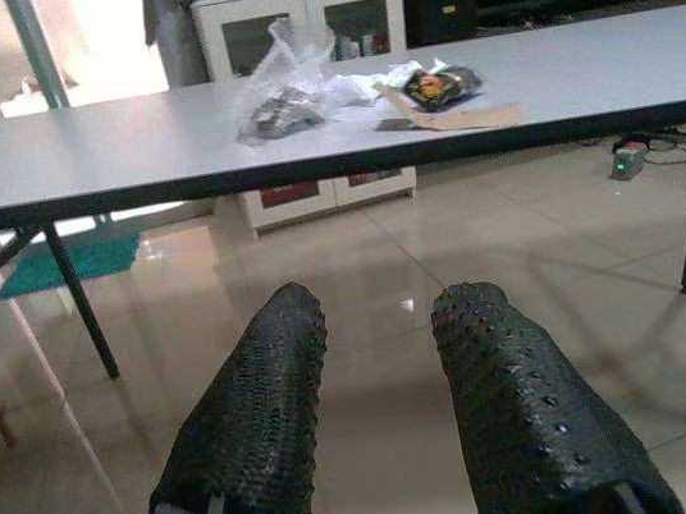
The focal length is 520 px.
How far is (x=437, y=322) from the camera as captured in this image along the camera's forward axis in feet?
0.321

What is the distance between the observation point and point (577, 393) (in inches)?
2.54

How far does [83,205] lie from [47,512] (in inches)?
30.93

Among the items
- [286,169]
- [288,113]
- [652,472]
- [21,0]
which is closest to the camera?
[652,472]

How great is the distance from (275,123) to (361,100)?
12.8 cm

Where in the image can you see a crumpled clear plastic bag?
(282,93)

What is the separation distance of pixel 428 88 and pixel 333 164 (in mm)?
159

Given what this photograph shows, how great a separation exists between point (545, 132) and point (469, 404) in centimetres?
44.3

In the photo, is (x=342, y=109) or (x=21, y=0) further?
(x=21, y=0)

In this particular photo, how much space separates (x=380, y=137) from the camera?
49.0cm

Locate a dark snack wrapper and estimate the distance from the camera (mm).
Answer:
(438, 85), 551 mm

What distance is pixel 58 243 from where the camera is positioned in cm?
108.8

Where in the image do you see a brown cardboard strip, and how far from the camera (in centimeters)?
(457,118), 50.0 centimeters

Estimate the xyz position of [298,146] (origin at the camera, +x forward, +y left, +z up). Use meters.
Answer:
(0.495, 0.042, 0.106)

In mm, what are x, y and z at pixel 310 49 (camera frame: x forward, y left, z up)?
(551, 35, 222)

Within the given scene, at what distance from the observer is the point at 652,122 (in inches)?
17.98

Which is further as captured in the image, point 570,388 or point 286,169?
point 286,169

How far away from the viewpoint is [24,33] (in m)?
1.625

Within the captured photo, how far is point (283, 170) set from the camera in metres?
0.461

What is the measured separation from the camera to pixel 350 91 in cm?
60.7
